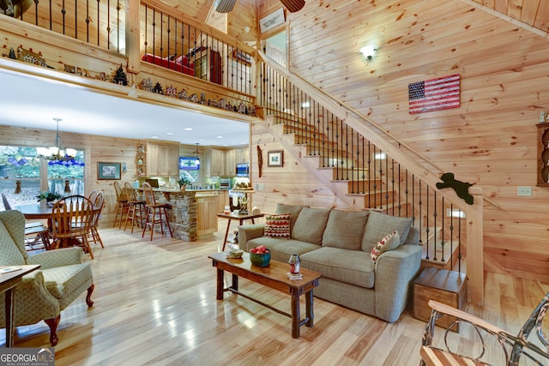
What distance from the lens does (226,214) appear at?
4.30 metres

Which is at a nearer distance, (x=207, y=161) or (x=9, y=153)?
(x=9, y=153)

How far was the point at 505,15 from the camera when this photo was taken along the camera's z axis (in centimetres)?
288

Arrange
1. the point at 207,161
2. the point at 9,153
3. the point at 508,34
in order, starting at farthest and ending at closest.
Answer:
the point at 207,161
the point at 9,153
the point at 508,34

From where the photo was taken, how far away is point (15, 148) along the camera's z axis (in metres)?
5.73

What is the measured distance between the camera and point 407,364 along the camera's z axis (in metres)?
1.83

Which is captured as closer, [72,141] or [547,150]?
[547,150]

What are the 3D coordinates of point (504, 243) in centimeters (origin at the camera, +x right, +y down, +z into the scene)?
(299, 79, 346)

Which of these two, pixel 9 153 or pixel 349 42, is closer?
pixel 349 42

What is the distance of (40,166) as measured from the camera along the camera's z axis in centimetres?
607

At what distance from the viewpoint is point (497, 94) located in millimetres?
3348

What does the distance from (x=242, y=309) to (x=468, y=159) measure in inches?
137

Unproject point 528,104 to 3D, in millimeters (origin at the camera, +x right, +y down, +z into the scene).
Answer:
(3028, -940, 3172)

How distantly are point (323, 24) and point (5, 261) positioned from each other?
5562mm

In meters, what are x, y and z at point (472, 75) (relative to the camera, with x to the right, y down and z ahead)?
(2.61, -1.41, 3.51)

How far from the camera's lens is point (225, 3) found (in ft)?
9.11

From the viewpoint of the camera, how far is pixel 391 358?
190cm

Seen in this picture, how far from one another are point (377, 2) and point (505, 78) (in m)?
2.29

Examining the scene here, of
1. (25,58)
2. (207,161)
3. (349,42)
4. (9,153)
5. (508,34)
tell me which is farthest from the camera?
(207,161)

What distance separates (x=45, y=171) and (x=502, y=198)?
8635 mm

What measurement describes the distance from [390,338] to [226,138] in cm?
627

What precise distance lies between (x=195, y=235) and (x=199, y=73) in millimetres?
3735

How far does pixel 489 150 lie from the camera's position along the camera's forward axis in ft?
11.3
